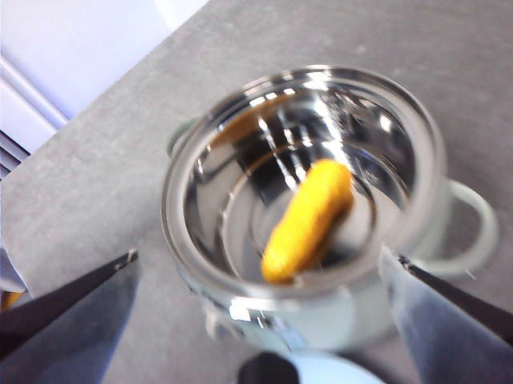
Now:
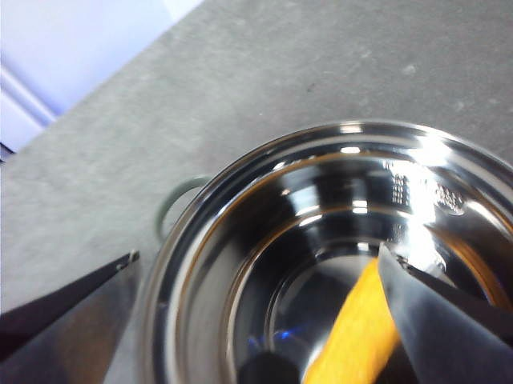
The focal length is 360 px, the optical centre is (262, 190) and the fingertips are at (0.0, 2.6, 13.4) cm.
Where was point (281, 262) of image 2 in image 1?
[263, 179]
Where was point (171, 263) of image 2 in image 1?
[179, 166]
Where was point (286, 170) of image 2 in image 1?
[253, 109]
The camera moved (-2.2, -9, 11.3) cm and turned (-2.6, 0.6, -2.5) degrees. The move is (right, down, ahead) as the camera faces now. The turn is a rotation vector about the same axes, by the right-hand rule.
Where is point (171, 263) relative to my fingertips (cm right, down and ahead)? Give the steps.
Same point in image 1: (179, 166)
Lens distortion: small
Corrected for the turn = (179, 166) rotated by (2.6, -0.6, 2.5) degrees = (176, 146)
Shift in y = 146 - 263 = -117 px
Pixels from centre = 146 - 190 = -44 px
Depth = (focal length * move down - pixels from centre * move ahead) / shift = (360 * (-9) - (-44) * 11.3) / (-117) = (-3240 - (-497.2)) / (-117) = -2742.8 / (-117) = 23.4 cm
Right of the camera = (x - centre x) * depth / focal length = (171 - 262) * 23.4 / 360 = -5.9 cm
Down from the camera = (y - centre y) * depth / focal length = (263 - 190) * 23.4 / 360 = 4.7 cm
Offset = (right, down, depth) - fingertips = (-5.9, 4.7, 23.4) - (0.0, 2.6, 13.4) = (-5.9, 2.1, 10.0) cm
Would the fingertips close on that exact spot? no
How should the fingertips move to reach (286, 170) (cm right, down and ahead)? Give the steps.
Same point in image 1: (253, 109)
Lens distortion: small
Corrected for the turn = (253, 109) rotated by (2.6, -0.6, 2.5) degrees = (253, 91)
Shift in y = 91 - 170 = -79 px
Pixels from centre = 91 - 190 = -99 px
Depth = (focal length * move down - pixels from centre * move ahead) / shift = (360 * (-9) - (-99) * 11.3) / (-79) = (-3240 - (-1118.7)) / (-79) = -2121.3 / (-79) = 26.9 cm
Right of the camera = (x - centre x) * depth / focal length = (286 - 262) * 26.9 / 360 = 1.8 cm
Down from the camera = (y - centre y) * depth / focal length = (170 - 190) * 26.9 / 360 = -1.5 cm
Offset = (right, down, depth) - fingertips = (1.8, -1.5, 26.9) - (0.0, 2.6, 13.4) = (1.8, -4.1, 13.5) cm
Would the fingertips close on that exact spot? no
